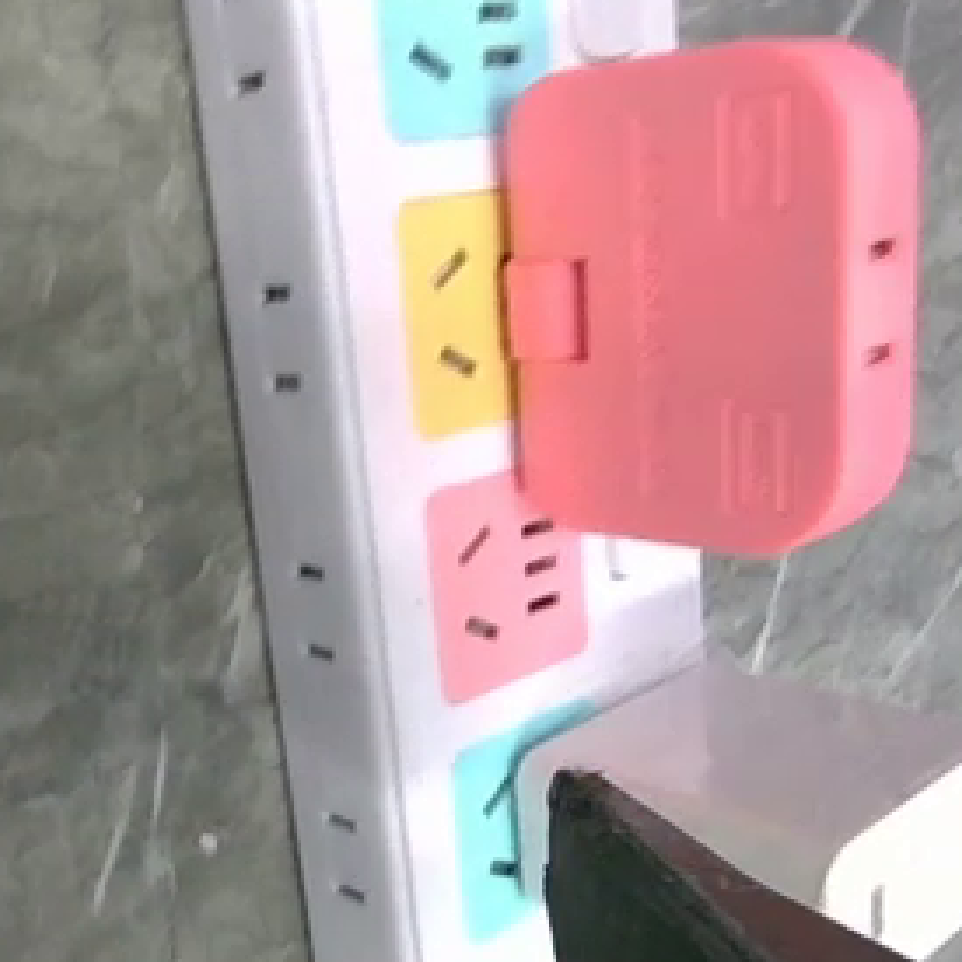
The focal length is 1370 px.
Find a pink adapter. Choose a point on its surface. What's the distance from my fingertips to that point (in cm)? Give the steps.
Where the fingertips would meet: pixel (227, 794), depth ≈ 14.9 cm
Pink adapter: pixel (711, 274), depth ≈ 17.6 cm
Ahead = object depth - fingertip depth = 17.6 - 14.9 = 2.7 cm
Right of the fingertips ≈ 6.1 cm
Down from the fingertips ≈ -6.4 cm
Straight-line distance = sqrt(ahead^2 + right^2 + down^2) = sqrt(2.7^2 + 6.1^2 + (-6.4)^2) = 9.2 cm
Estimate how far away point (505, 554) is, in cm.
21.6
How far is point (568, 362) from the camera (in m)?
0.199
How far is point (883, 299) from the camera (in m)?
0.167
